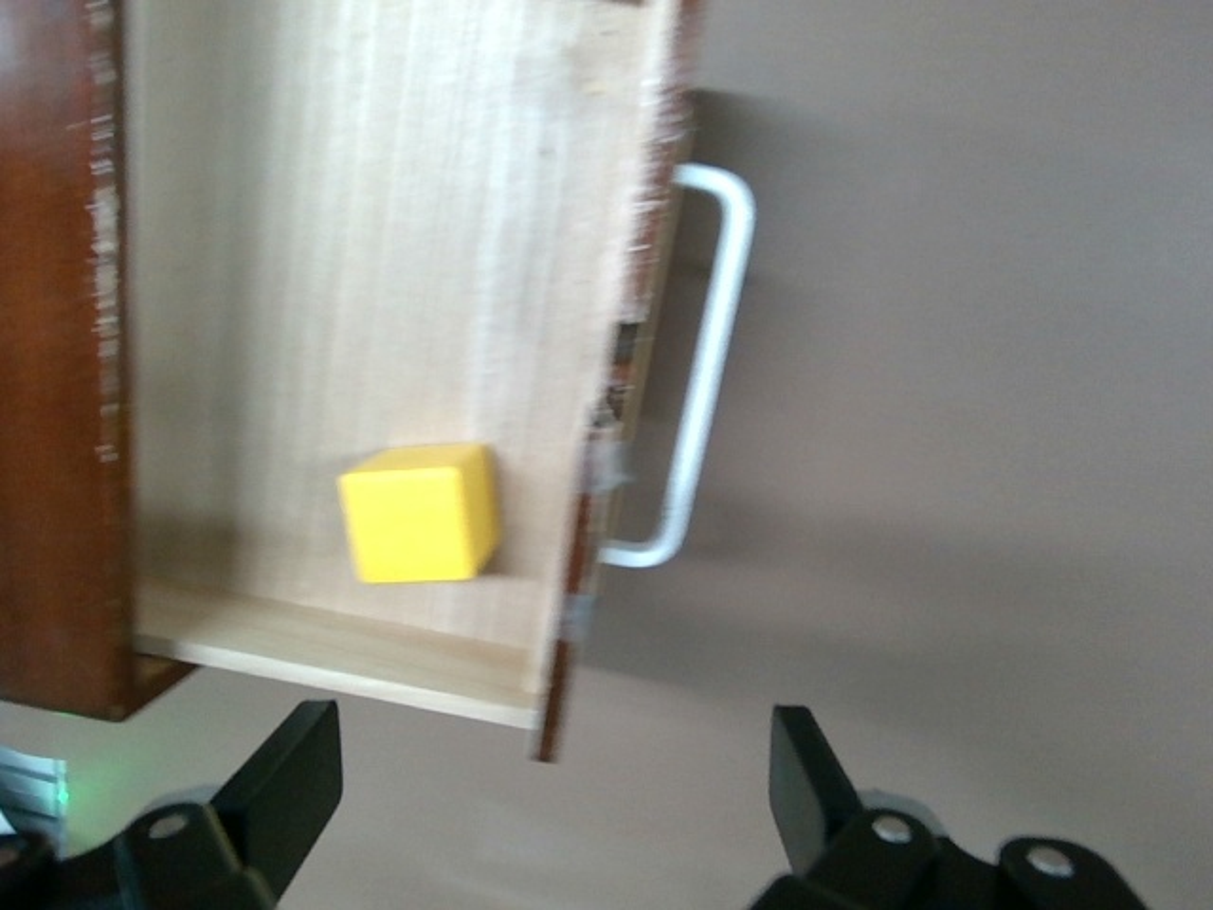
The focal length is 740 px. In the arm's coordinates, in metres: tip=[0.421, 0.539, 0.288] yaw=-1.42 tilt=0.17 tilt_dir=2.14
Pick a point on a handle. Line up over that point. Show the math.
Handle: pixel (734, 260)
Going straight down, the gripper lands at: (662, 467)
Offset right in the image: about 0.039 m
Offset up in the image: about 0.111 m
Image right, in the arm's axes = (cos(yaw), sin(yaw)) = (cos(-1.42), sin(-1.42)) = (0.150, -0.989)
Image up, in the arm's axes = (-sin(yaw), cos(yaw)) = (0.989, 0.150)
Move = offset right * image right + offset up * image up = 0.039 * (0.150, -0.989) + 0.111 * (0.989, 0.150) = (0.116, -0.022) m
Goal = tip + move = (0.421, 0.539) + (0.116, -0.022) = (0.537, 0.517) m
Length of the move = sqrt(0.116^2 + (-0.022)^2) = 0.118 m
Lined up already (within 0.02 m)? 0.118 >= 0.02, so no
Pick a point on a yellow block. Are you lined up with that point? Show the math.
Yellow block: pixel (419, 503)
Going straight down, the gripper lands at: (662, 467)
Offset right in the image: about -0.092 m
Offset up in the image: about 0.013 m (measured parallel to the ground, though from here the point appears below the landing spot)
Image right, in the arm's axes = (cos(yaw), sin(yaw)) = (cos(-1.42), sin(-1.42)) = (0.150, -0.989)
Image up, in the arm's axes = (-sin(yaw), cos(yaw)) = (0.989, 0.150)
Move = offset right * image right + offset up * image up = -0.092 * (0.150, -0.989) + 0.013 * (0.989, 0.150) = (-0.001, 0.093) m
Goal = tip + move = (0.421, 0.539) + (-0.001, 0.093) = (0.420, 0.632) m
Length of the move = sqrt((-0.001)^2 + 0.093^2) = 0.093 m
Lined up (within 0.02 m)? 0.093 >= 0.02, so no
